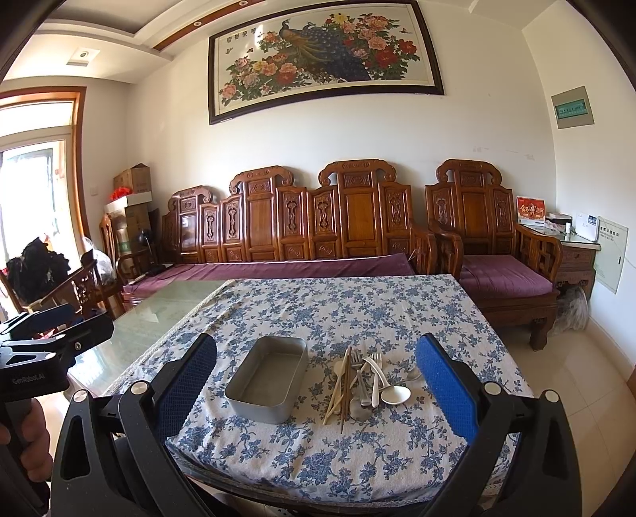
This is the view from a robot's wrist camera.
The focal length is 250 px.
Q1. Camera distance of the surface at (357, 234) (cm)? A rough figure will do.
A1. 159

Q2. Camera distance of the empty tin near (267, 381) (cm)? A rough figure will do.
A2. 49

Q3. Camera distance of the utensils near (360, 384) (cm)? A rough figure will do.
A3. 44

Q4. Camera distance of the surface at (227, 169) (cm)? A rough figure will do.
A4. 175

